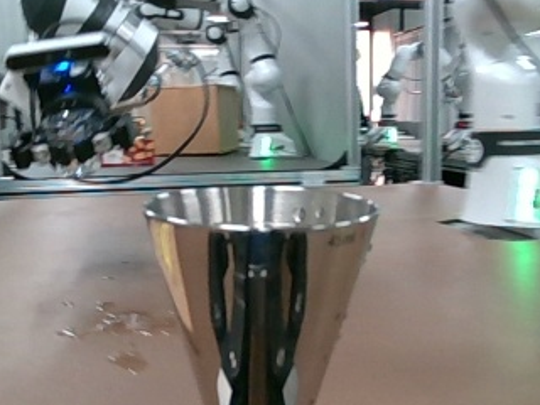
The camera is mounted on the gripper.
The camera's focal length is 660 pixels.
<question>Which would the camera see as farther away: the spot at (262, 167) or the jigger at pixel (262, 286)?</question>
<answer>The spot at (262, 167)</answer>
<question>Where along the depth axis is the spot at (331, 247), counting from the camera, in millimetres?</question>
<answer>Approximately 103mm</answer>
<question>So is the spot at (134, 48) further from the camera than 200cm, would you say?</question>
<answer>Nope</answer>
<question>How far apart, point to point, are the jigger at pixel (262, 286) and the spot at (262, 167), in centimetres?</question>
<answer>Approximately 236cm</answer>
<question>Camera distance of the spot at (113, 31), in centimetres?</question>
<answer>Approximately 72cm</answer>
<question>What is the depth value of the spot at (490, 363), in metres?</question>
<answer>Approximately 0.46m</answer>
